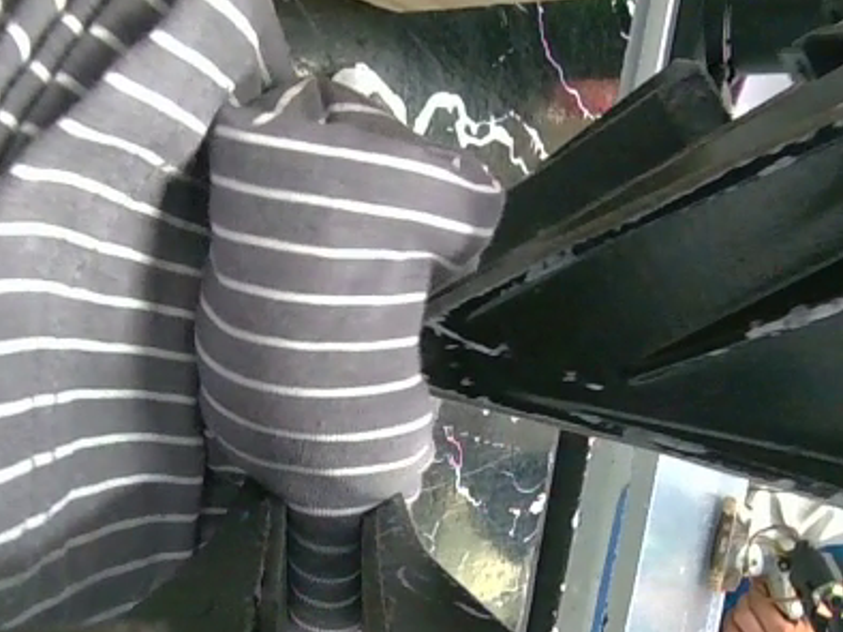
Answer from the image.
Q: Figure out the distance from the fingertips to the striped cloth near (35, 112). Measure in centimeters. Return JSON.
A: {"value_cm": 8.1}
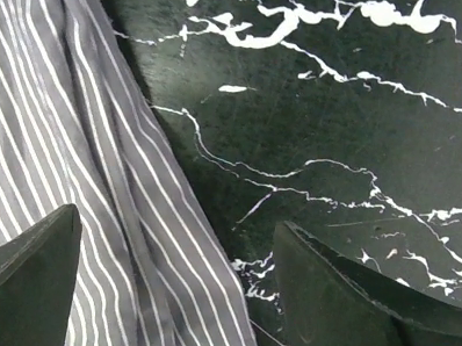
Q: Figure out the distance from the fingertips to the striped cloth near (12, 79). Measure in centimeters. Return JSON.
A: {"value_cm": 8.7}
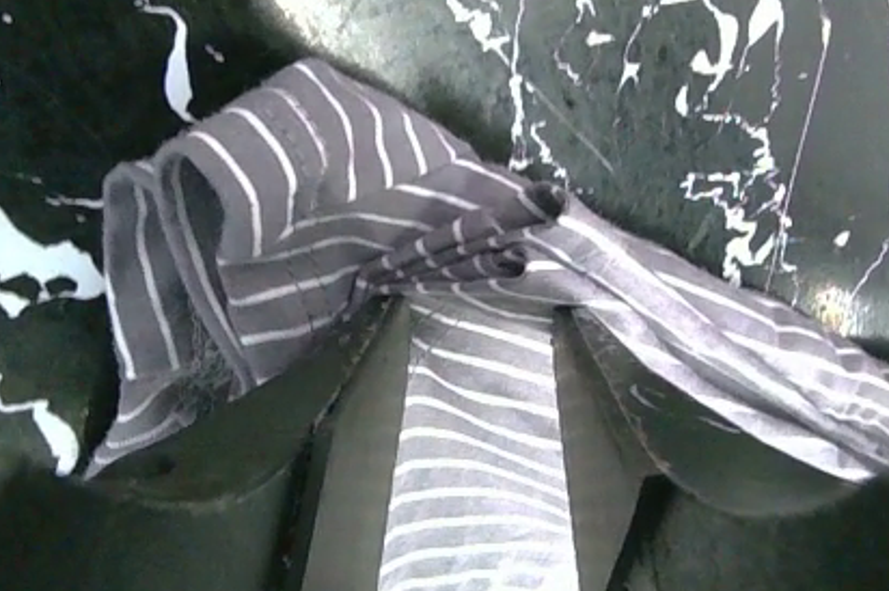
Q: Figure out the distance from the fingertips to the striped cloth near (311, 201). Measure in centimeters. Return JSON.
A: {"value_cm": 3.8}
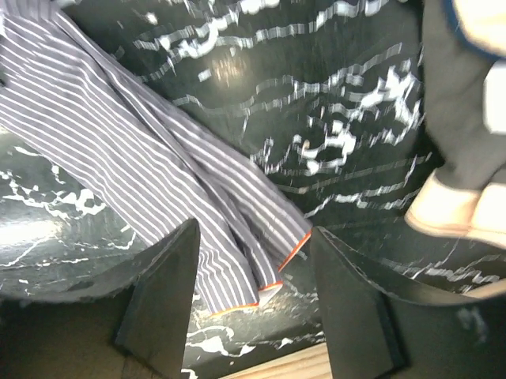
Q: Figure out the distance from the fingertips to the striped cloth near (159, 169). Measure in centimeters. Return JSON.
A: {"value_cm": 10.8}
